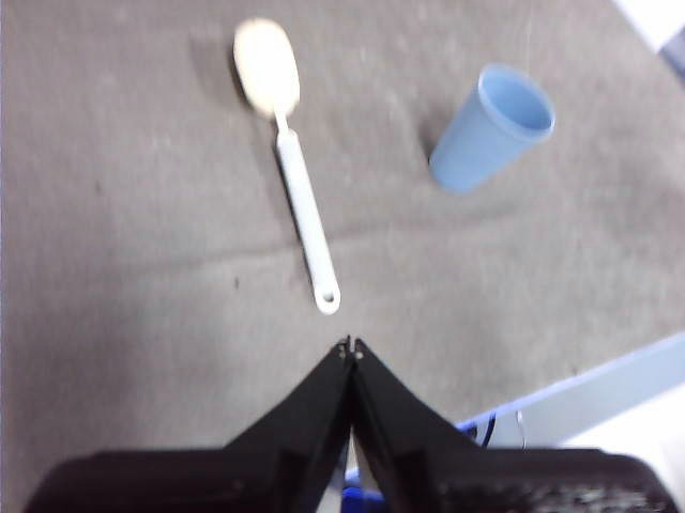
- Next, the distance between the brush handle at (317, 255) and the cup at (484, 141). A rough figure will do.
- Best guess: 19 cm.
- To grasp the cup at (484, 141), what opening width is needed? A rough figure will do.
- 7 cm, roughly.
